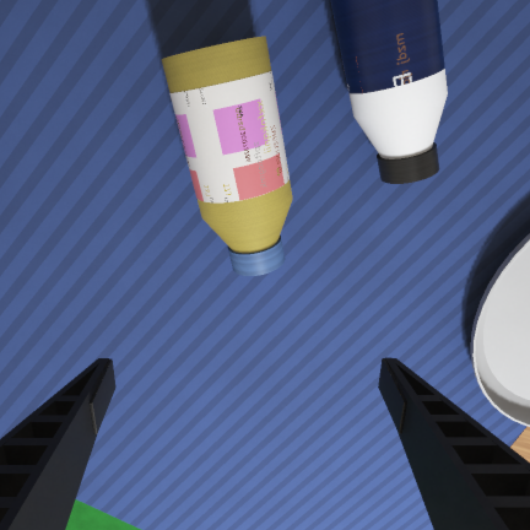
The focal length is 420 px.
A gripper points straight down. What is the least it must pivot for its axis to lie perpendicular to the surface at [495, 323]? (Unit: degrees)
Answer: ~0°.
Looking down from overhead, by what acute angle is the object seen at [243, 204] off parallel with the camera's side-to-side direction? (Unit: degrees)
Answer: ~80°.
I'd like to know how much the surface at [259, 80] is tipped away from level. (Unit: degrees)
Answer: ~42°.
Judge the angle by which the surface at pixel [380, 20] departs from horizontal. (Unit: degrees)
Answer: ~28°.
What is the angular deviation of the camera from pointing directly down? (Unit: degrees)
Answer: ~27°.
